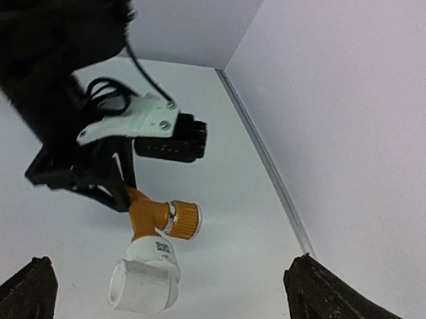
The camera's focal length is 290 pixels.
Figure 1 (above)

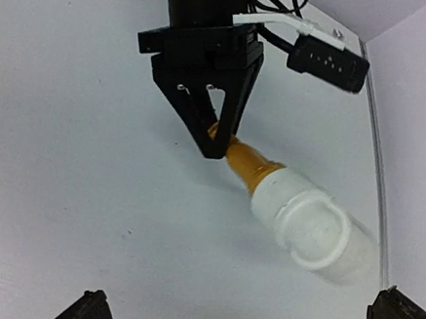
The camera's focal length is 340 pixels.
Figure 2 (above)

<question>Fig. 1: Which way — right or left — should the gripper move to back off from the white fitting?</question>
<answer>Right</answer>
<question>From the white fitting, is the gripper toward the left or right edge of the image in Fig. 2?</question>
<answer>Left</answer>
